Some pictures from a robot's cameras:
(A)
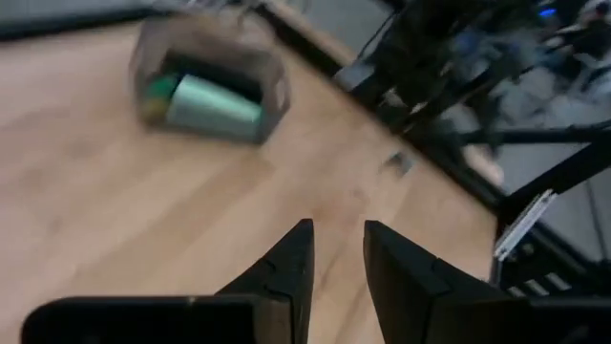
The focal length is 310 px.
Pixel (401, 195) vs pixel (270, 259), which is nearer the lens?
Looks like pixel (270, 259).
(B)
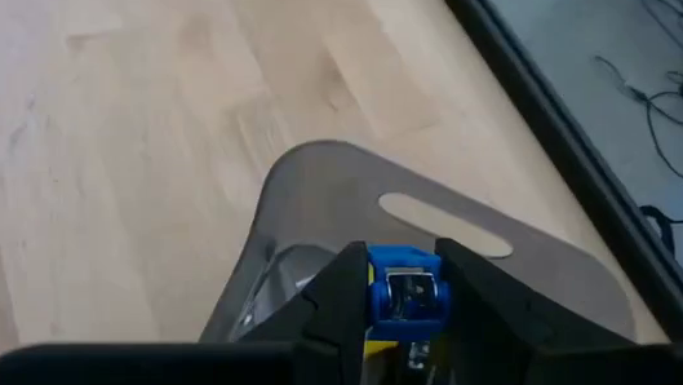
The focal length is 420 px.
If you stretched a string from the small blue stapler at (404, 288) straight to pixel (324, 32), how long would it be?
It's about 0.226 metres.
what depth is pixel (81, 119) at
The camera is 0.214 metres from pixel (81, 119).
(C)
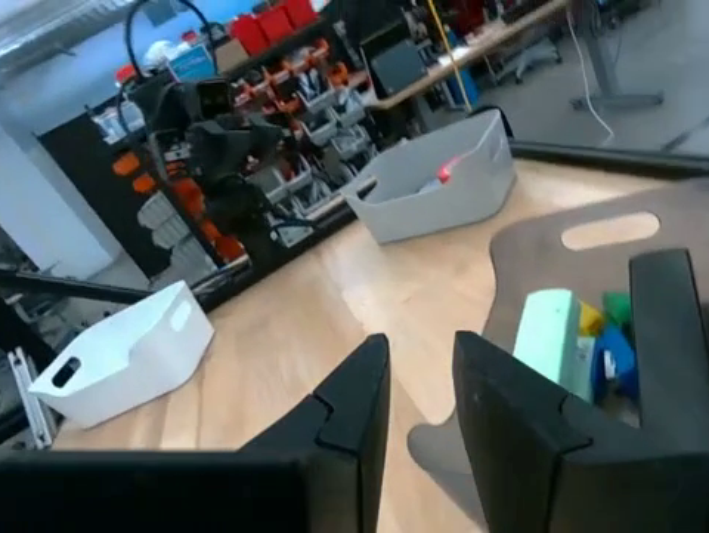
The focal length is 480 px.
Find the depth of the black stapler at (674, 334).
That's 0.210 metres.
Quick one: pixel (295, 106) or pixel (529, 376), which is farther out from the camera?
The more distant is pixel (295, 106).
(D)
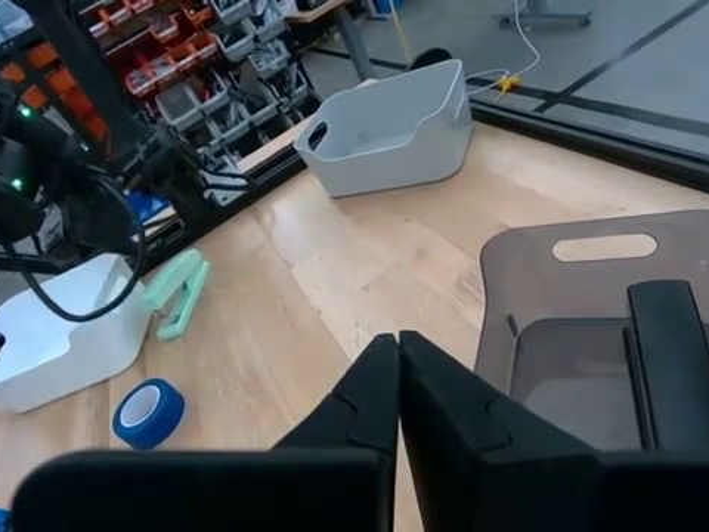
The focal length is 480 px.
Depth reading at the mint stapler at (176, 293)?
Depth: 0.582 metres.
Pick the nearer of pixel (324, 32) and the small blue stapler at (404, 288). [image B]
The small blue stapler at (404, 288) is closer to the camera.
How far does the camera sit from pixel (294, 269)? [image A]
I'd estimate 0.070 metres.
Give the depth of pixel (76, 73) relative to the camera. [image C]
It's roughly 4.351 metres from the lens.
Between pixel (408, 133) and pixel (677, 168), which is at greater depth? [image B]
Pixel (677, 168) is farther.
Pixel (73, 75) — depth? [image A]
Roughly 0.400 metres.
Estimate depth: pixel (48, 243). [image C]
The depth is 4.789 metres.
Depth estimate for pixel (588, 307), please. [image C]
About 0.307 metres from the camera.
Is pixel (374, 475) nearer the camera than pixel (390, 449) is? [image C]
yes
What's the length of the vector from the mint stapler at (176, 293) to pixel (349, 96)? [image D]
About 0.340 metres, straight-line.
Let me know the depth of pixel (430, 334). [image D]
It's 0.384 metres away.
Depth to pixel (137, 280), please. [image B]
Depth: 0.189 metres.
